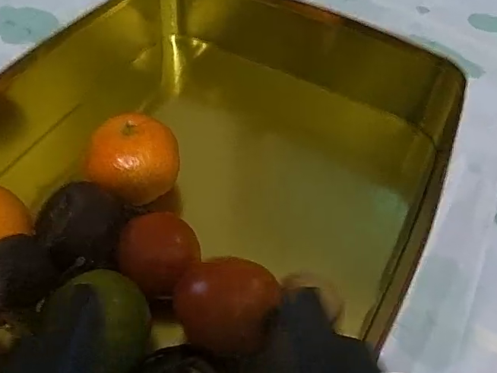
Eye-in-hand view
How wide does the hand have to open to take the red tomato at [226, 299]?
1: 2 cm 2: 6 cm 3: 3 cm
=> 3
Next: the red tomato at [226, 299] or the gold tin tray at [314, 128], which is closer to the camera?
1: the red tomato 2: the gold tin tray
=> 1
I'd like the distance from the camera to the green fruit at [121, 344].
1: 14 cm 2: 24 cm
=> 1
